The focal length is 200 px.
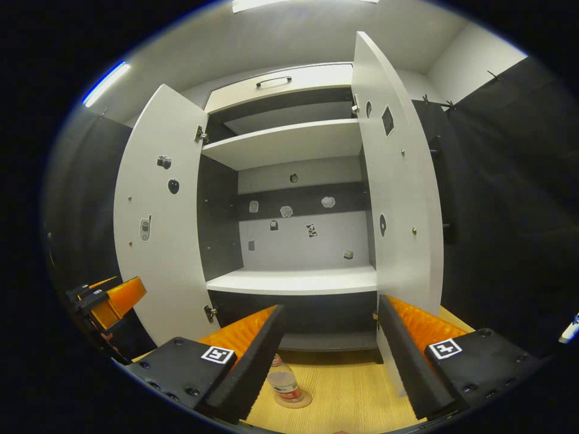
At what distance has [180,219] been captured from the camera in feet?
1.51

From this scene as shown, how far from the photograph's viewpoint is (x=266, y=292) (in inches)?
18.80

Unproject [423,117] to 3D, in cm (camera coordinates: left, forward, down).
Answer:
(-78.7, 83.5, -72.7)

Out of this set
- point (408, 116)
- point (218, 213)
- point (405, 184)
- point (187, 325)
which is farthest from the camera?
point (218, 213)

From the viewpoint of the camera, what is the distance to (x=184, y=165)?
473 mm

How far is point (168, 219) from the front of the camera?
41.8 cm

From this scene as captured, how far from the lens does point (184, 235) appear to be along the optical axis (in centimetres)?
47.5

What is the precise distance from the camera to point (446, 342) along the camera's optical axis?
48 mm

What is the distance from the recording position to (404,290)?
8.21 inches

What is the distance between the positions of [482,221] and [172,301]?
1.38 meters

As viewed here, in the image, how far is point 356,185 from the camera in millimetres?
715

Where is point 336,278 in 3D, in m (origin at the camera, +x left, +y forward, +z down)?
(-0.132, 0.519, 0.202)

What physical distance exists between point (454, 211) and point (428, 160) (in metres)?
0.93

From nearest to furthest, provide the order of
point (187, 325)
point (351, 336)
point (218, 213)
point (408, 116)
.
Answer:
point (408, 116) → point (187, 325) → point (351, 336) → point (218, 213)

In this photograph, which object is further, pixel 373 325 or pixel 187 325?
pixel 373 325

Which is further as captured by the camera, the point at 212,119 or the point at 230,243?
the point at 230,243

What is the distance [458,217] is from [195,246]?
118.1 centimetres

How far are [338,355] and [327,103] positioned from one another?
103.5 centimetres

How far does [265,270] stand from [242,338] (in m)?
0.65

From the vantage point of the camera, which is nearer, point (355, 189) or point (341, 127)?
point (341, 127)

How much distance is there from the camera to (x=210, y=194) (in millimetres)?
617

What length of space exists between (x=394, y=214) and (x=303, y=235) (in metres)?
0.52

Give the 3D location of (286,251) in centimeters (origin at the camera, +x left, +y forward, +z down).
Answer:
(1.6, 77.4, 15.9)
